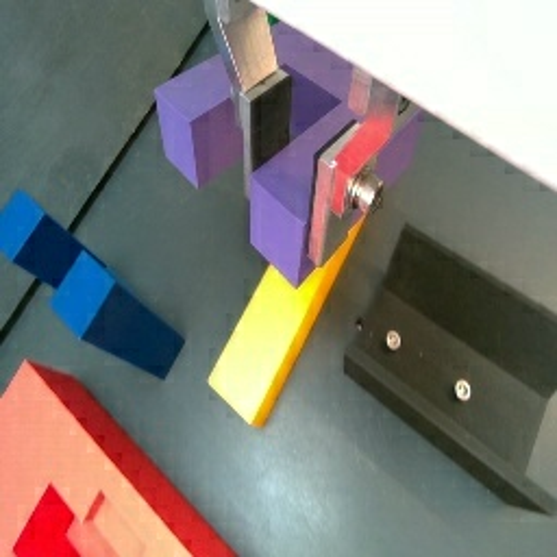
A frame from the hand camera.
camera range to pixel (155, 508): 20 centimetres.
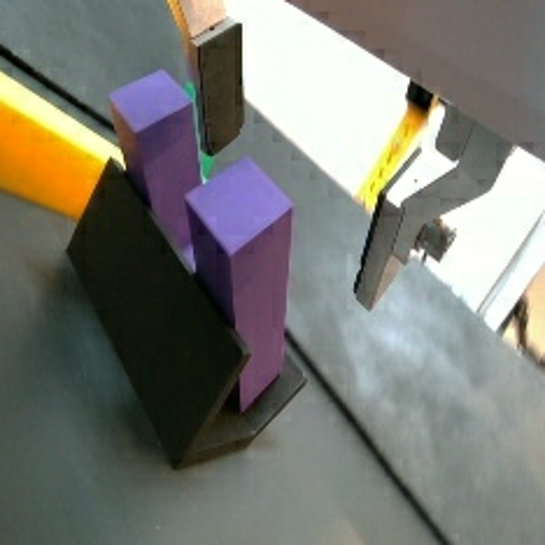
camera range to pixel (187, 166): 19 centimetres.
